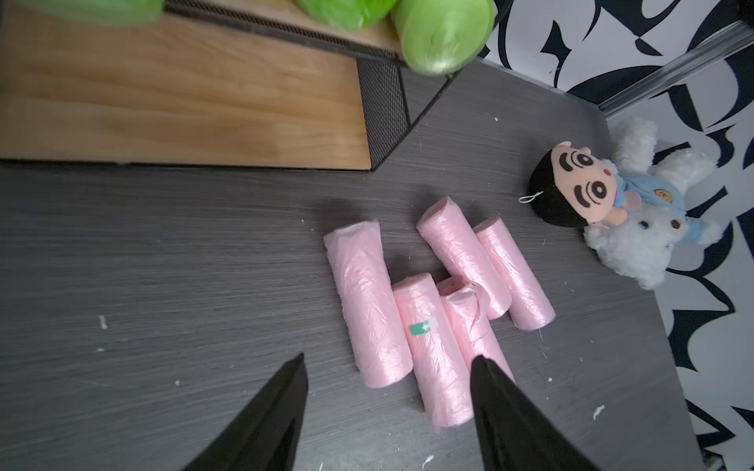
(1) which way from the gripper is the green roll at column 336, row 17 in the image, left or right?
(a) left
(b) right
Solution: (a) left
(2) Would the labelled pink roll at column 352, row 242 be too far for the gripper if its fingertips can move just 24 cm?
(a) No
(b) Yes
Solution: (a) No
(3) Relative to the gripper, is the lime-green roll at column 443, row 28 on the right or the left in this photo?
(a) left
(b) right
Solution: (b) right
(4) The labelled pink roll at column 352, row 242 won't move. To reach it, does the green roll at column 336, row 17 go up or down in the image?
(a) down
(b) up
Solution: (a) down
(5) With the lime-green roll at column 443, row 28 as the reference, is the labelled pink roll at column 352, row 242 down or up on screen?
(a) down
(b) up
Solution: (a) down
